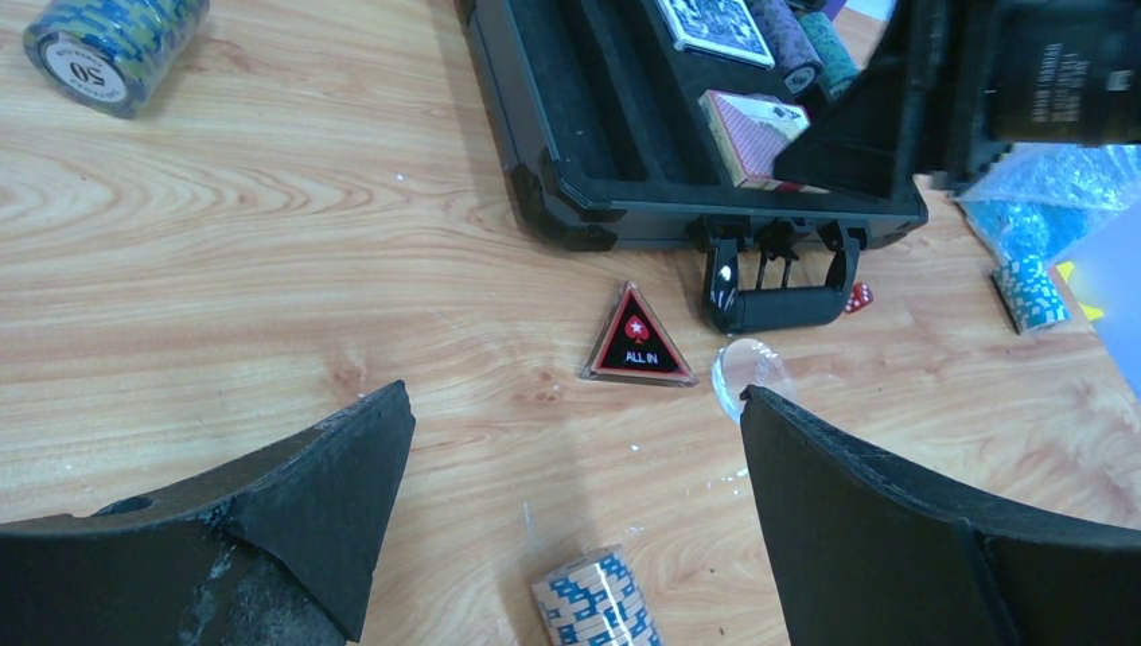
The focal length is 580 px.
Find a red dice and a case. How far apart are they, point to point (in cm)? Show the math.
Red dice: pixel (861, 296), depth ≈ 42.2 cm
Case: pixel (592, 88), depth ≈ 34.9 cm
Offset across the image ≈ 23.2 cm
Depth offset = 42.2 − 34.9 = 7.3 cm
Straight-line distance = √(offset across the image² + depth offset²) = √(23.2² + 7.3²) = 24.3 cm
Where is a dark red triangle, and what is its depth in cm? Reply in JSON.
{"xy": [635, 357], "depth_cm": 31.2}
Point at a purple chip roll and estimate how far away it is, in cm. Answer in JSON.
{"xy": [794, 53], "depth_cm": 42.4}
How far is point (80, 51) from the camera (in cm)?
21.7
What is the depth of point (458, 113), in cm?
33.6
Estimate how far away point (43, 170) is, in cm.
22.4
